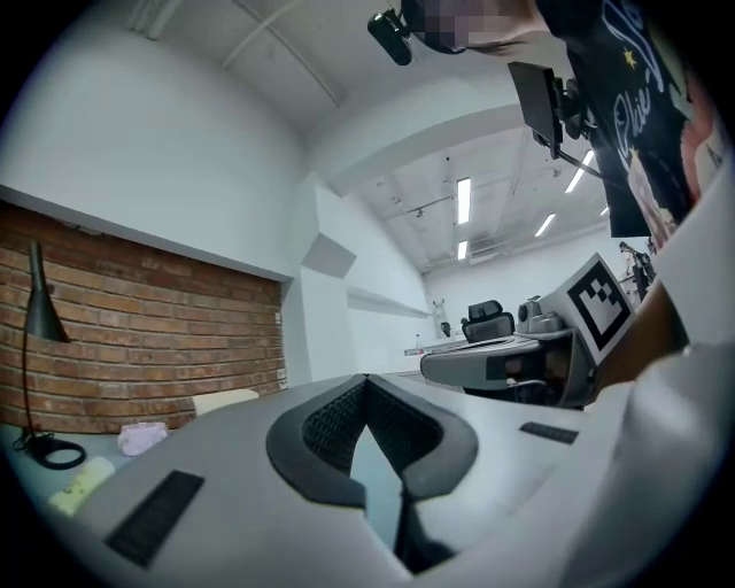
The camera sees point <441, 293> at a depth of 5.436 meters.
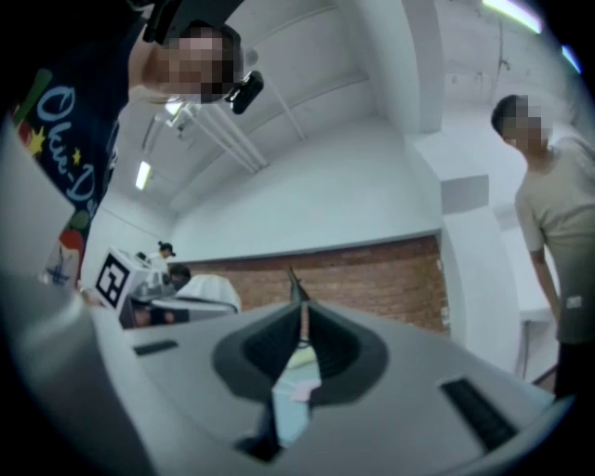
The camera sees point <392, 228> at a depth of 0.822 meters.
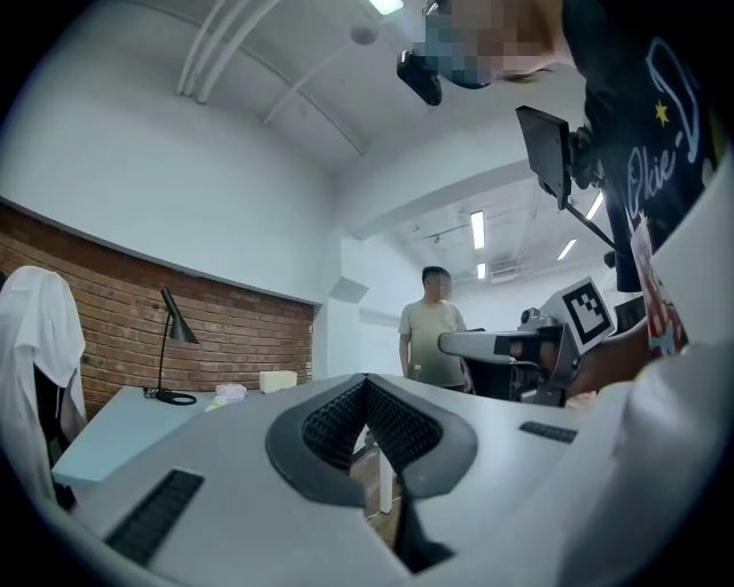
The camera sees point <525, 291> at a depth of 4.192 meters.
